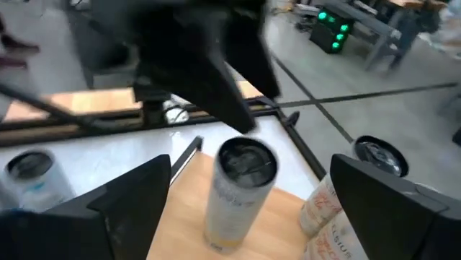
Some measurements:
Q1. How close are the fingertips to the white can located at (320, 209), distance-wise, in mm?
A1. 223

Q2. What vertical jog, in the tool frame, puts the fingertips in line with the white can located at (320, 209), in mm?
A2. down: 139

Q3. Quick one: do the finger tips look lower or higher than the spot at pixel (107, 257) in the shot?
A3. higher

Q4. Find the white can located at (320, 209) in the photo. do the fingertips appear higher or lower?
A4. higher

